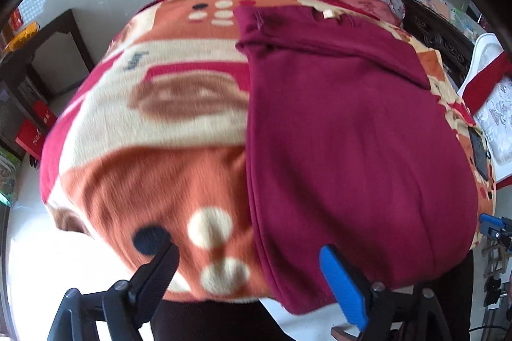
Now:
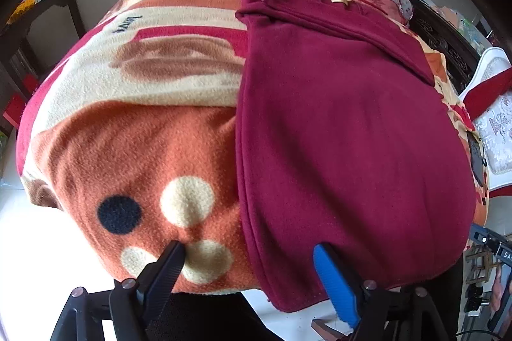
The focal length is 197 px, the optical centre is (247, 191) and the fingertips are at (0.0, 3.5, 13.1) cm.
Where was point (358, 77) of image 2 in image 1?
[353, 98]
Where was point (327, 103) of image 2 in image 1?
[324, 129]
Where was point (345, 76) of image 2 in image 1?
[340, 100]
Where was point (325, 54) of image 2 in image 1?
[321, 77]
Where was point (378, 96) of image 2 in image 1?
[373, 113]
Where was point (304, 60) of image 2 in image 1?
[302, 88]
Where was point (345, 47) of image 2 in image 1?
[340, 66]
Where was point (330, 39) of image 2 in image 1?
[325, 61]
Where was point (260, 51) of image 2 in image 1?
[261, 85]
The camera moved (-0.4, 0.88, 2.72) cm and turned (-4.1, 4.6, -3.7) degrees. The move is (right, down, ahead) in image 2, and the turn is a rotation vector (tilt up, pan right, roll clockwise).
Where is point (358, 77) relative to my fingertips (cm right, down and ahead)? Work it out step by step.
Same point in image 1: (353, 98)
Lens distortion: too large to triangulate
Estimated depth ≈ 16.4 cm
Right of the camera ≈ 12.2 cm
Down from the camera ≈ -12.5 cm
From the fingertips = (right, down, depth) − fingertips = (12.2, -12.5, 16.4) − (0.0, 3.5, 13.1) = (12.2, -16.0, 3.3) cm
Between the fingers? no
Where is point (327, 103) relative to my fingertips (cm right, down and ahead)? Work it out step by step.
Same point in image 1: (324, 129)
Lens distortion: too large to triangulate
Estimated depth ≈ 14.1 cm
Right of the camera ≈ 6.6 cm
Down from the camera ≈ -7.3 cm
From the fingertips = (right, down, depth) − fingertips = (6.6, -7.3, 14.1) − (0.0, 3.5, 13.1) = (6.6, -10.8, 1.0) cm
Between the fingers? no
